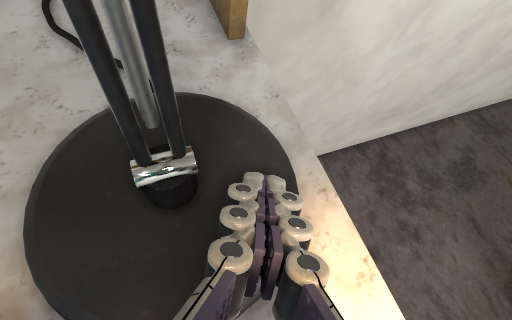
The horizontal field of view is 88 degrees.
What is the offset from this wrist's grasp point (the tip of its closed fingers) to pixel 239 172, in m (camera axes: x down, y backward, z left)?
(-0.016, -0.031, 0.014)

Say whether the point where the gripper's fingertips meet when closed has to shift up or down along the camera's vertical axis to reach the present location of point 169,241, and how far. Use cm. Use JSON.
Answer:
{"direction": "down", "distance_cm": 2.2}

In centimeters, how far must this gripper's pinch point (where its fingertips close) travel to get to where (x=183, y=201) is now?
4.7

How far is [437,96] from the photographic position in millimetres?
1121

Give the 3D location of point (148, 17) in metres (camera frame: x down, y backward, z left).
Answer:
(-0.046, -0.085, 0.034)

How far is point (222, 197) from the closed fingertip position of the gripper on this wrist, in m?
0.032

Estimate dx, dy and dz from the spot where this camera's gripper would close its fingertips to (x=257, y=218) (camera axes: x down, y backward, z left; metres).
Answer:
(0.001, 0.032, 0.003)

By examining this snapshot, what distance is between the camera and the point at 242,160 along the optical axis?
184 millimetres

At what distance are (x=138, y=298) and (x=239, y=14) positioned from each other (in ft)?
0.787

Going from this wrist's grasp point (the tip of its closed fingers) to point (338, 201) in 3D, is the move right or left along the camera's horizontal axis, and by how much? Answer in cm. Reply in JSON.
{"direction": "right", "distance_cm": 5.9}

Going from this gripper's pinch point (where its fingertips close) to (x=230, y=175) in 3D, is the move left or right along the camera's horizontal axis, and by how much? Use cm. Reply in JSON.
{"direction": "left", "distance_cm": 2.0}

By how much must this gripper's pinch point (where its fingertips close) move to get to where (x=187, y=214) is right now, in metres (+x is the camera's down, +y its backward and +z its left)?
(0.008, -0.012, 0.044)

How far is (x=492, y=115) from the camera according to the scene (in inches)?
58.76

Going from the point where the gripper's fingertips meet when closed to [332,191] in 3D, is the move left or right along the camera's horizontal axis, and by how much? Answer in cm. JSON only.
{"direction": "right", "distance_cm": 5.6}

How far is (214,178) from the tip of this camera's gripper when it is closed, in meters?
0.041

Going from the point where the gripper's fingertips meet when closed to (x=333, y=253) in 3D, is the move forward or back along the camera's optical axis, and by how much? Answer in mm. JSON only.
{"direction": "forward", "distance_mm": 34}

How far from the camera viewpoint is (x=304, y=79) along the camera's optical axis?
2.235 ft

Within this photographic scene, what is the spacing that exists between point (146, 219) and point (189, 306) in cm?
9.5

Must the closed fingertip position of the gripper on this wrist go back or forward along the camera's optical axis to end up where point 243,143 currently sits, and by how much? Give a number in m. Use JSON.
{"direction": "forward", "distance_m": 0.044}

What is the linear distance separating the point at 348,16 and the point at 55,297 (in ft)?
2.060
